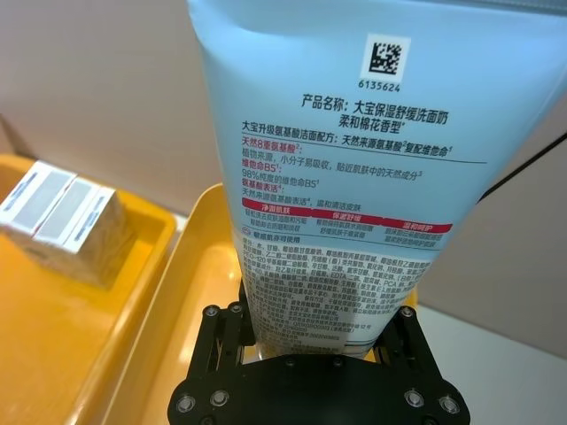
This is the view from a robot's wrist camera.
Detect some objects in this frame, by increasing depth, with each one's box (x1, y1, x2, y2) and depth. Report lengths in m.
1. brown cardboard box: [0, 161, 134, 288]; 0.268 m
2. yellow plastic bin: [0, 155, 175, 425]; 0.317 m
3. yellow plastic bin: [105, 185, 241, 425]; 0.377 m

